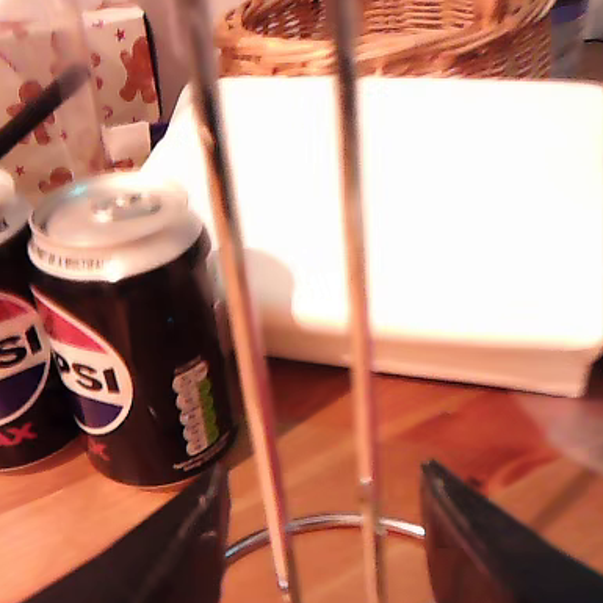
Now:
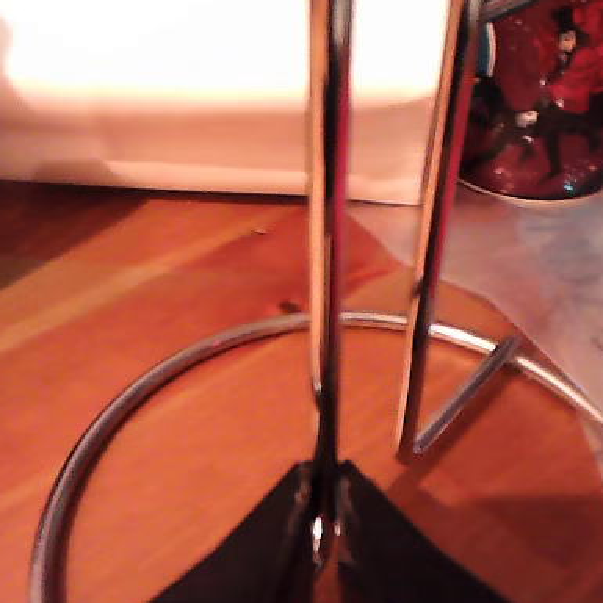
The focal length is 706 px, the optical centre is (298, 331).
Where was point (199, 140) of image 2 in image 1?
[413, 354]
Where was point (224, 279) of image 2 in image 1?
[422, 452]
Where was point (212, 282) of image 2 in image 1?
[413, 454]
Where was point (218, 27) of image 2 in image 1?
[435, 285]
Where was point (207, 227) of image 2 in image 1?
[409, 406]
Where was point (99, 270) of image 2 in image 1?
[332, 435]
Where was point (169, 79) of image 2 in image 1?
[400, 323]
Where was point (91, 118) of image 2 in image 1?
[342, 338]
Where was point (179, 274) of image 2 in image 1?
[389, 444]
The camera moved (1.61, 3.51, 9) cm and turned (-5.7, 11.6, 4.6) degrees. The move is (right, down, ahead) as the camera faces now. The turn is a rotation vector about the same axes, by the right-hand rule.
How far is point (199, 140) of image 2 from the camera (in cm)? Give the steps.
In image 1: (413, 354)
Lens distortion: small
With the camera's turn undone = (413, 354) rotated by (5.7, -11.6, -4.6) degrees = (268, 280)
Shift in y = 280 - 140 = 140 px
Pixels from centre = 280 - 331 = -51 px
Depth = (focal length * move down - pixels from centre * move ahead) / shift = (706 * 3.51 - (-51) * 9) / 140 = (2478.06 - (-459)) / 140 = 2937.06 / 140 = 21.0 cm
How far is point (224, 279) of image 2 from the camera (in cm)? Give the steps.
In image 1: (422, 452)
Lens distortion: small
With the camera's turn undone = (422, 452) rotated by (5.7, -11.6, -4.6) degrees = (284, 375)
Shift in y = 375 - 279 = 96 px
Pixels from centre = 375 - 331 = 44 px
Depth = (focal length * move down - pixels from centre * move ahead) / shift = (706 * 3.51 - 44 * 9) / 96 = (2478.06 - 396) / 96 = 2082.06 / 96 = 21.7 cm
